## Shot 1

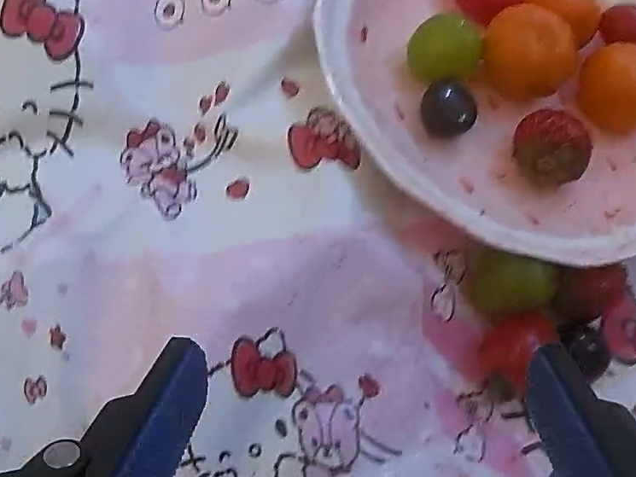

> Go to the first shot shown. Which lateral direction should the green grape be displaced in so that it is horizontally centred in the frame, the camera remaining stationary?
left
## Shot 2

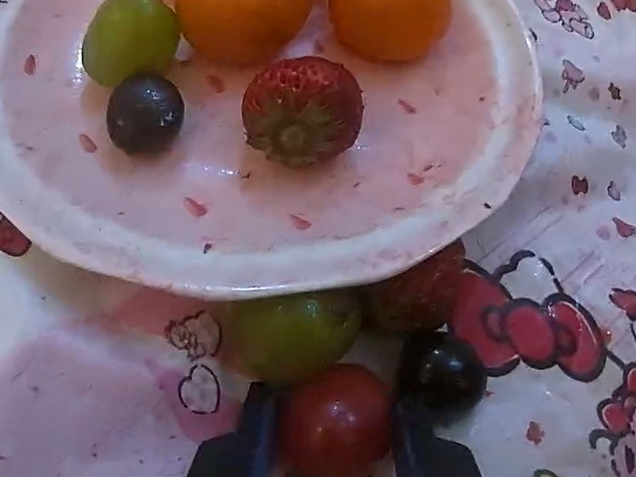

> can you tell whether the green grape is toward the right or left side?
left
